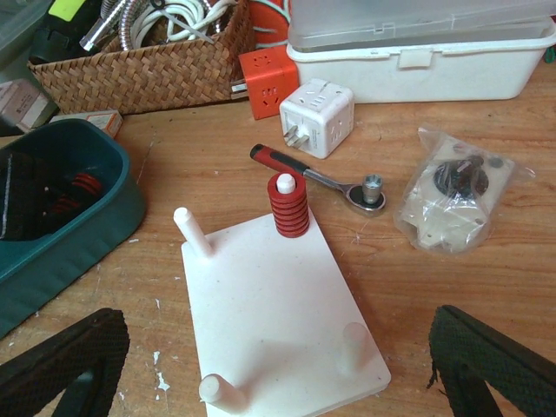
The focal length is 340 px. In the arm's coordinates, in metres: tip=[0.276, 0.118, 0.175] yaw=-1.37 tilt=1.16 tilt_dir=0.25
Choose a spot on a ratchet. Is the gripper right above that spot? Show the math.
Ratchet: at (321, 178)
Where the gripper would land: (309, 410)
Error right in the image ≈ 0.023 m
Error up in the image ≈ 0.197 m
Image right, in the arm's axes = (cos(yaw), sin(yaw)) = (cos(-1.37), sin(-1.37)) = (0.199, -0.980)
Image up, in the arm's axes = (-sin(yaw), cos(yaw)) = (0.980, 0.199)
Move = error right × image right + error up × image up = 0.023 × (0.199, -0.980) + 0.197 × (0.980, 0.199) = (0.198, 0.017) m
Target = tip + move = (0.276, 0.118) + (0.198, 0.017) = (0.474, 0.135) m
Distance to move = √(0.198² + 0.017²) = 0.199 m
Lined up (within 0.02 m)? 0.199 ≥ 0.02, so no
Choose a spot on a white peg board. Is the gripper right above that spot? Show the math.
White peg board: at (269, 304)
Where the gripper would land: (309, 410)
Error right in the image ≈ -0.025 m
Error up in the image ≈ 0.070 m
Image right, in the arm's axes = (cos(yaw), sin(yaw)) = (cos(-1.37), sin(-1.37)) = (0.199, -0.980)
Image up, in the arm's axes = (-sin(yaw), cos(yaw)) = (0.980, 0.199)
Move = error right × image right + error up × image up = -0.025 × (0.199, -0.980) + 0.070 × (0.980, 0.199) = (0.064, 0.038) m
Target = tip + move = (0.276, 0.118) + (0.064, 0.038) = (0.340, 0.156) m
Distance to move = √(0.064² + 0.038²) = 0.074 m
Lined up (within 0.02 m)? 0.074 ≥ 0.02, so no
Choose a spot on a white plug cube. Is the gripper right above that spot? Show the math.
White plug cube: at (317, 117)
Where the gripper would land: (309, 410)
Error right in the image ≈ 0.023 m
Error up in the image ≈ 0.234 m
Image right, in the arm's axes = (cos(yaw), sin(yaw)) = (cos(-1.37), sin(-1.37)) = (0.199, -0.980)
Image up, in the arm's axes = (-sin(yaw), cos(yaw)) = (0.980, 0.199)
Move = error right × image right + error up × image up = 0.023 × (0.199, -0.980) + 0.234 × (0.980, 0.199) = (0.234, 0.024) m
Target = tip + move = (0.276, 0.118) + (0.234, 0.024) = (0.510, 0.142) m
Distance to move = √(0.234² + 0.024²) = 0.235 m
Lined up (within 0.02 m)? 0.235 ≥ 0.02, so no
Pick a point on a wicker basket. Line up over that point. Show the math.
Wicker basket: at (139, 74)
Where the gripper would land: (309, 410)
Error right in the image ≈ -0.184 m
Error up in the image ≈ 0.346 m
Image right, in the arm's axes = (cos(yaw), sin(yaw)) = (cos(-1.37), sin(-1.37)) = (0.199, -0.980)
Image up, in the arm's axes = (-sin(yaw), cos(yaw)) = (0.980, 0.199)
Move = error right × image right + error up × image up = -0.184 × (0.199, -0.980) + 0.346 × (0.980, 0.199) = (0.302, 0.249) m
Target = tip + move = (0.276, 0.118) + (0.302, 0.249) = (0.578, 0.367) m
Distance to move = √(0.302² + 0.249²) = 0.391 m
Lined up before the move (within 0.02 m)? 0.391 ≥ 0.02, so no
